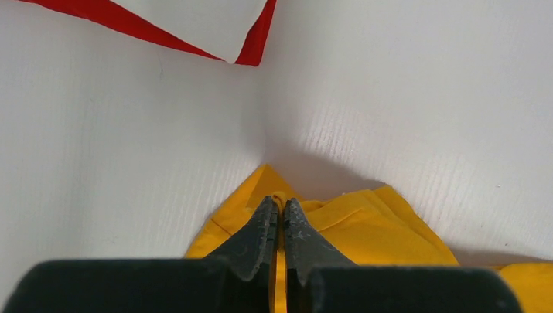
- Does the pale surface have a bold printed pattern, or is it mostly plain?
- It is mostly plain, with no bold printed pattern.
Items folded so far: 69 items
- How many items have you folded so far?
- You have folded 69 items so far.
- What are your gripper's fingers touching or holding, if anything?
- They appear to be at a piece of yellow-orange fabric, though whether it is firmly gripped isn't clear.
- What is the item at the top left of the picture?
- It is a white, flat item with a red edge, possibly a piece of cloth, only partly in view.
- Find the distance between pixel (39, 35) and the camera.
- Around 22.6 cm.
